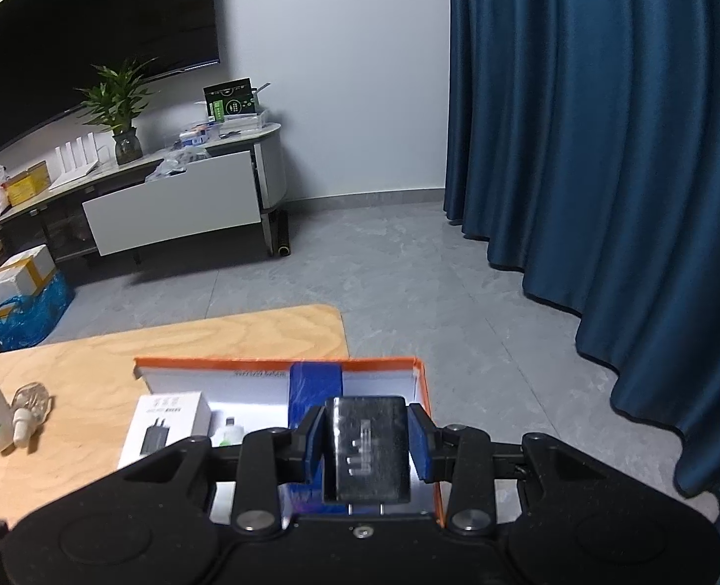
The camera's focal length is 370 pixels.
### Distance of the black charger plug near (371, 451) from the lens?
I'd say 12 cm.

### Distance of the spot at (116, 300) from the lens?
I'd say 116 cm.

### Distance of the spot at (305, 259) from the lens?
I'd say 129 cm.

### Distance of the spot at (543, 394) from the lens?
I'd say 74 cm.

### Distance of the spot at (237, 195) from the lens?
I'd say 106 cm.

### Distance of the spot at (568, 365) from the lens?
I'd say 81 cm.

